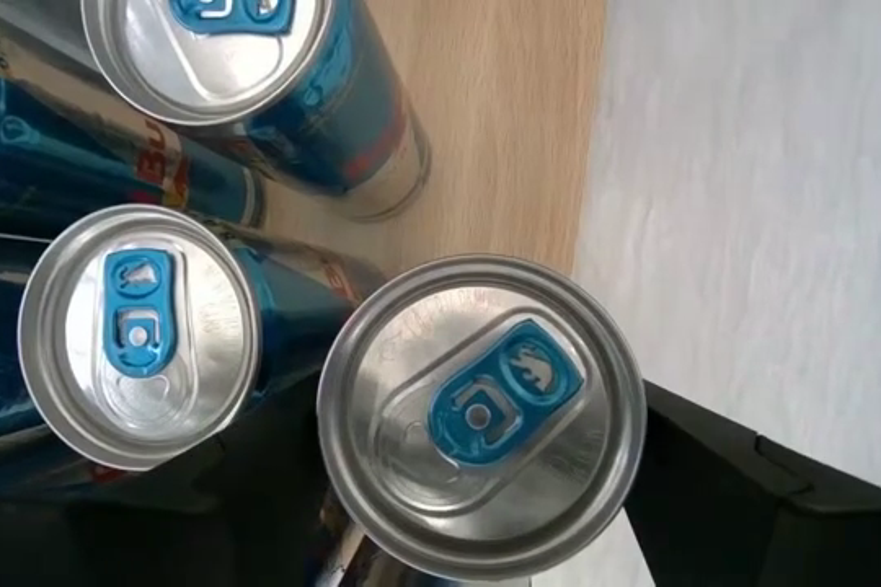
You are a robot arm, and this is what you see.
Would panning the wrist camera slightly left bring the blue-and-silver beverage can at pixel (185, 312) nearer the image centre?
yes
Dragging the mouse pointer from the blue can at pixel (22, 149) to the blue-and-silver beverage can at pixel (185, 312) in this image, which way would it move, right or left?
right
